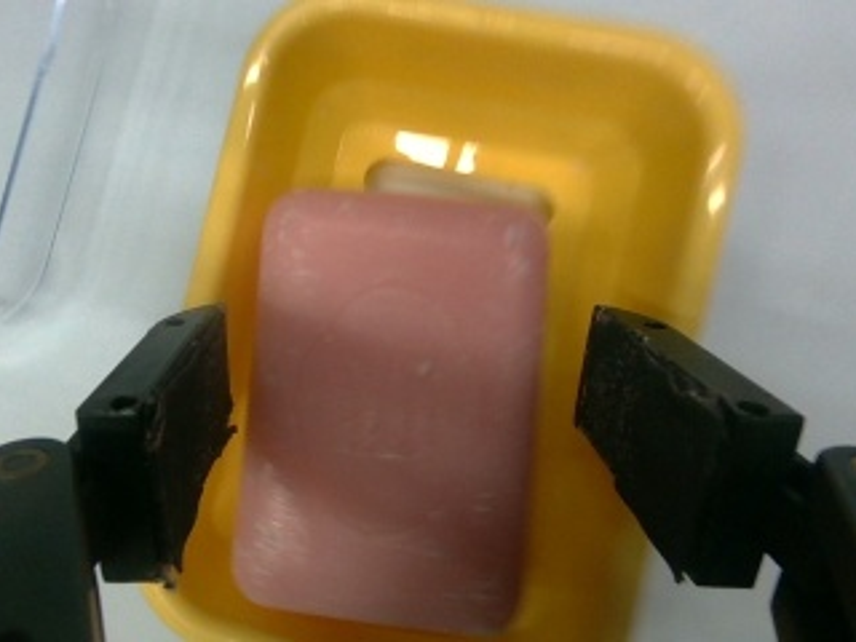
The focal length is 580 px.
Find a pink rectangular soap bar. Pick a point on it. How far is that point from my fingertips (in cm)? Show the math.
Where the fingertips would meet: pixel (392, 354), depth ≈ 11.2 cm
Pink rectangular soap bar: pixel (383, 509), depth ≈ 9.9 cm
Forward = object depth - fingertip depth = 9.9 - 11.2 = -1.3 cm
Right of the fingertips ≈ -0.2 cm
Down from the fingertips ≈ 2.6 cm
Straight-line distance = √(forward² + right² + down²) = √((-1.3)² + (-0.2)² + 2.6²) = 2.9 cm
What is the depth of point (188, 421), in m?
0.08
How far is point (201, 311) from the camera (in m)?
0.11
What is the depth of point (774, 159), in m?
0.14
